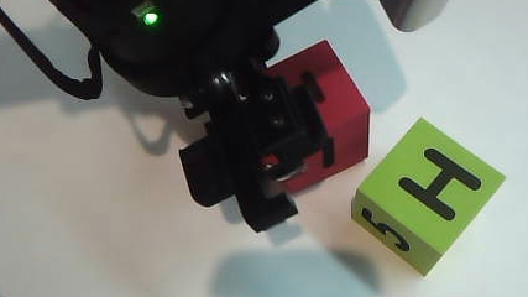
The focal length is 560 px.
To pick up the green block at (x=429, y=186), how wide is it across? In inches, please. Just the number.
2.0

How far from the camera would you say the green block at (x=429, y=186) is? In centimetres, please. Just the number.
27.1

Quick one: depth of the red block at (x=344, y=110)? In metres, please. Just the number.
0.284

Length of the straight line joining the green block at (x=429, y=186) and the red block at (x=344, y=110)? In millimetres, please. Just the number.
57

